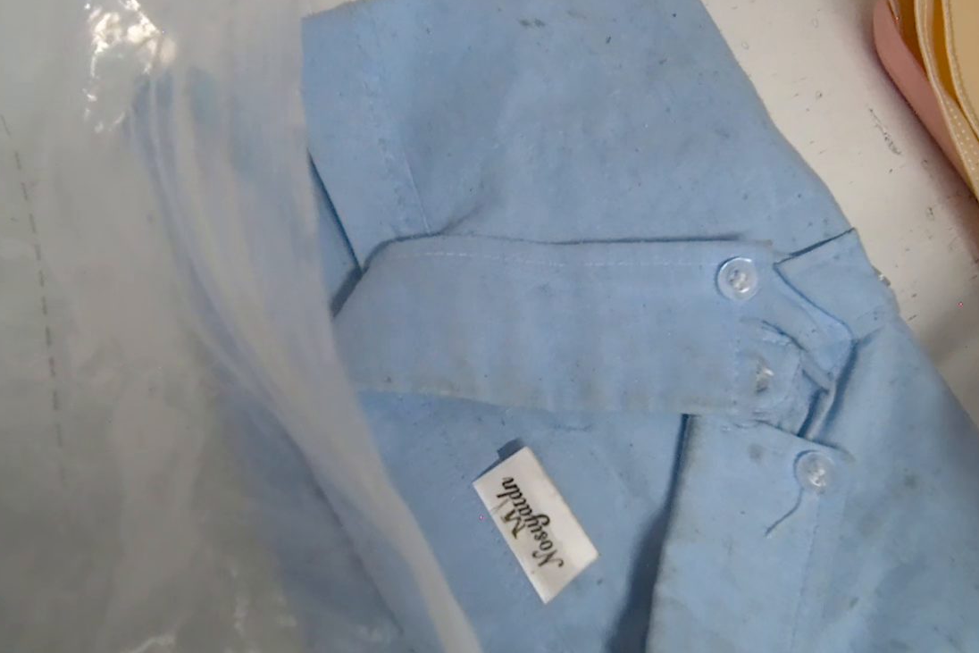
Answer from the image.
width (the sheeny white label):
0.7 inches
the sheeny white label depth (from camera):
5.8 inches
